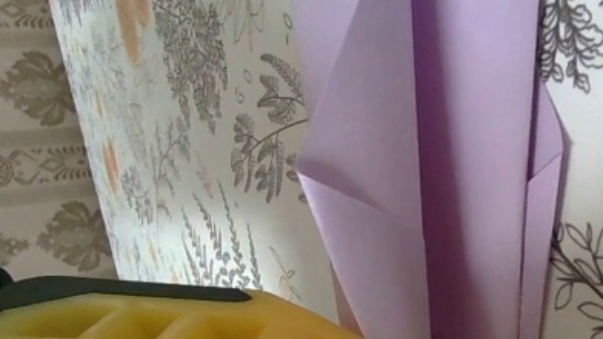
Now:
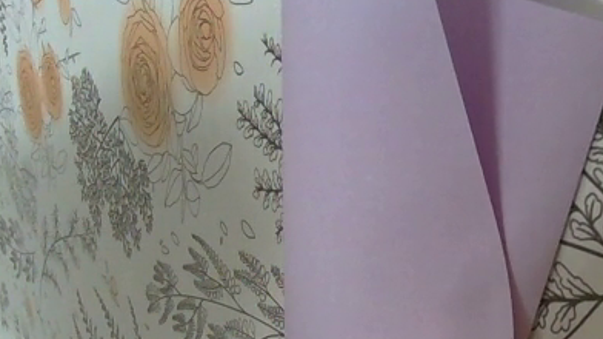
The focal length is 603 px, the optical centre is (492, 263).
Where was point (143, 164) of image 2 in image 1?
[212, 8]
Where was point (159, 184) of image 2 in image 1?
[227, 20]
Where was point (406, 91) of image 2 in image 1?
out of view
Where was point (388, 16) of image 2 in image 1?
out of view
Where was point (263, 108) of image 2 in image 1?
out of view
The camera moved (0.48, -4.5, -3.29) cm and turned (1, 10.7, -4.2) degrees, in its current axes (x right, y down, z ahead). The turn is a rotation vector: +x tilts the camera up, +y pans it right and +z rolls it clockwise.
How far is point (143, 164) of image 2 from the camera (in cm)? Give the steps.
In image 1: (212, 8)
Lens distortion: small
Without the rotation = (212, 8) rotated by (-1, -10.7, 4.2) degrees = (86, -33)
Parallax in y = -33 − 164 = -197 px
Pixels from centre = -33 − 263 = -296 px
Depth = (focal length × move down − pixels from centre × move ahead) / parallax = (603 × (-4.5) − (-296) × (-3.29)) / (-197) = (-2713.5 − 973.84) / (-197) = -3687.34 / (-197) = 18.7 cm
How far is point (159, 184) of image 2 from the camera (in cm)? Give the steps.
In image 1: (227, 20)
Lens distortion: small
Without the rotation = (227, 20) rotated by (-1, -10.7, 4.2) degrees = (103, -18)
Parallax in y = -18 − 184 = -202 px
Pixels from centre = -18 − 263 = -281 px
Depth = (focal length × move down − pixels from centre × move ahead) / parallax = (603 × (-4.5) − (-281) × (-3.29)) / (-202) = (-2713.5 − 924.49) / (-202) = -3637.99 / (-202) = 18.0 cm
